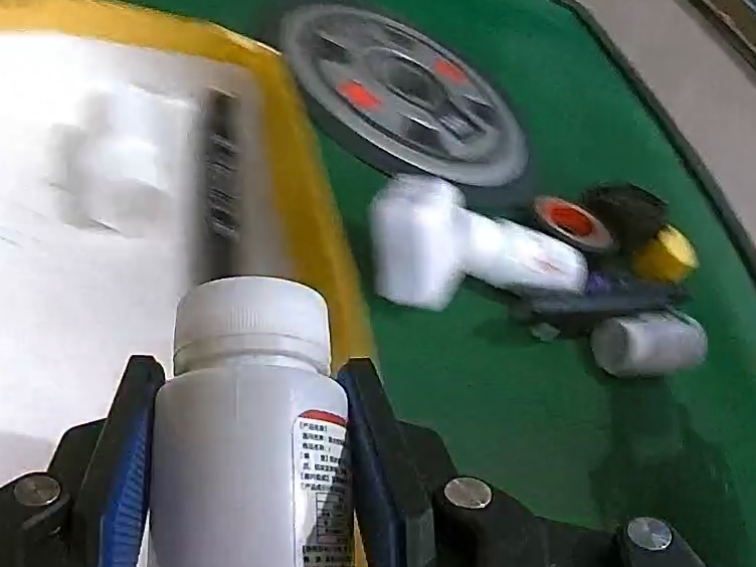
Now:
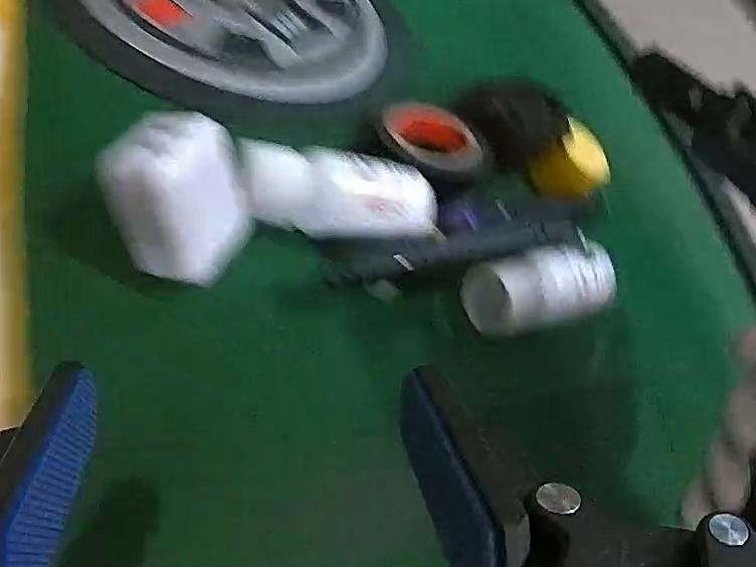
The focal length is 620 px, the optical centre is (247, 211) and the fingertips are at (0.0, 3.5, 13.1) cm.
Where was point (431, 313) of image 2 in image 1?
[573, 354]
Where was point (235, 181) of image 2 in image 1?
[458, 232]
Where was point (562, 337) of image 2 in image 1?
[661, 385]
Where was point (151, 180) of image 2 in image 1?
[413, 224]
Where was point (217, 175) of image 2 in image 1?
[451, 224]
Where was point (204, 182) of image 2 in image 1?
[445, 230]
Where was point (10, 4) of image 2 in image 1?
[276, 70]
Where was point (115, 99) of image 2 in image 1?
[340, 160]
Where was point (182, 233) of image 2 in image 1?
[429, 268]
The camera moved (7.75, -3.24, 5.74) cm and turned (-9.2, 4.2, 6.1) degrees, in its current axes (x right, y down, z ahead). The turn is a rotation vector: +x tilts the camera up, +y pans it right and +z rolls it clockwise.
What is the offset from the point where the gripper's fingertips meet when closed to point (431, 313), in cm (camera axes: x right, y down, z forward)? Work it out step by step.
Same point in image 1: (573, 354)
Lens distortion: too large to triangulate
Depth ≈ 25.0 cm
Right of the camera ≈ 7.7 cm
Down from the camera ≈ 4.3 cm
Offset = (right, down, depth) - fingertips = (7.7, 4.3, 25.0) - (0.0, 3.5, 13.1) = (7.7, 0.8, 11.9) cm
Would the fingertips close on that exact spot? no
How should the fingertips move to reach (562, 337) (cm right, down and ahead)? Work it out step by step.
Same point in image 1: (661, 385)
Lens distortion: too large to triangulate
Depth ≈ 26.7 cm
Right of the camera ≈ 15.2 cm
Down from the camera ≈ 6.1 cm
Offset = (right, down, depth) - fingertips = (15.2, 6.1, 26.7) - (0.0, 3.5, 13.1) = (15.2, 2.6, 13.6) cm
Would the fingertips close on that exact spot? no
